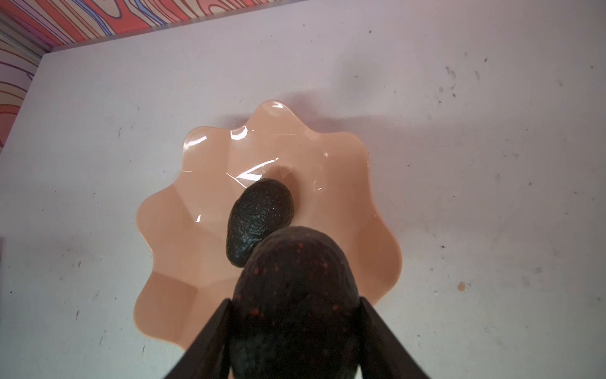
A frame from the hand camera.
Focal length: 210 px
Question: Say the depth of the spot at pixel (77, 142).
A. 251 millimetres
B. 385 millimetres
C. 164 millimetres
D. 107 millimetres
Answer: B

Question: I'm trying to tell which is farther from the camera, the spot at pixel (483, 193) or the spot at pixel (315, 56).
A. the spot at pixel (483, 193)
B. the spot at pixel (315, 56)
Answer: B

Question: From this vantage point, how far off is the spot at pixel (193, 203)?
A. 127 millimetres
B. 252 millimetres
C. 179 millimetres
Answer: B

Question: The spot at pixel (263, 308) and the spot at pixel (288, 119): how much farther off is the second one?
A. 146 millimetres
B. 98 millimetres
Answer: A

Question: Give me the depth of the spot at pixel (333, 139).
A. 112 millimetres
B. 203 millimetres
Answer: B

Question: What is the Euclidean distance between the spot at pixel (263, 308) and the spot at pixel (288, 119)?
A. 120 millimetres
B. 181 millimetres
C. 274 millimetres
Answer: B

